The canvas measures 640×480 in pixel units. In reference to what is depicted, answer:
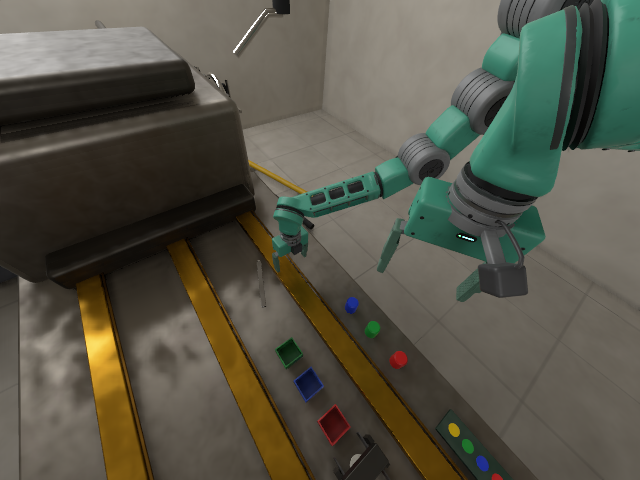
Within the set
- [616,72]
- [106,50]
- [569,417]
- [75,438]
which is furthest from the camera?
[569,417]

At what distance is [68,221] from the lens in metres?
0.739

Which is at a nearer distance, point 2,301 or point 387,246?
point 387,246

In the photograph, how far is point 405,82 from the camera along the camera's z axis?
8.319 feet

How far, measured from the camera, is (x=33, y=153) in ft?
1.965

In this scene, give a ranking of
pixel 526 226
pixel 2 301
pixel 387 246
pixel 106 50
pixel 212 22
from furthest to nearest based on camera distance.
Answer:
pixel 212 22, pixel 2 301, pixel 106 50, pixel 387 246, pixel 526 226

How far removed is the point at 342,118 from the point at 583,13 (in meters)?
3.790

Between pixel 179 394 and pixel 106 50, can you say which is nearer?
pixel 179 394

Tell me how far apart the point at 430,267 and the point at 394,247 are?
1893mm

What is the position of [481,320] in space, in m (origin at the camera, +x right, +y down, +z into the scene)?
(1.178, 0.587, 1.722)

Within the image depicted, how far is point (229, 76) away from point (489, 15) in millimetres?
2508

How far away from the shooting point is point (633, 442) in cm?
132.8

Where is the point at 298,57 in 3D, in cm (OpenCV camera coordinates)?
(-27.7, -234.9, 303.9)

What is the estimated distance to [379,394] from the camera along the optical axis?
2.104 ft

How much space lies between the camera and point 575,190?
1847mm

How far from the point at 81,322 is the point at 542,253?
313.6 cm

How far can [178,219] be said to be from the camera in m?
0.889

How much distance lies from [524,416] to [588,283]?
1.408 m

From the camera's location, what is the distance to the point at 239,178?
1.018 m

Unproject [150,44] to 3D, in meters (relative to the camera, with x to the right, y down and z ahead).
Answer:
(-0.580, -0.669, 0.808)

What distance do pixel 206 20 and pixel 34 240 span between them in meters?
2.654

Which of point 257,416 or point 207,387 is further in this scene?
point 207,387

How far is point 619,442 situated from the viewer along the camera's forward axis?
1.324 m
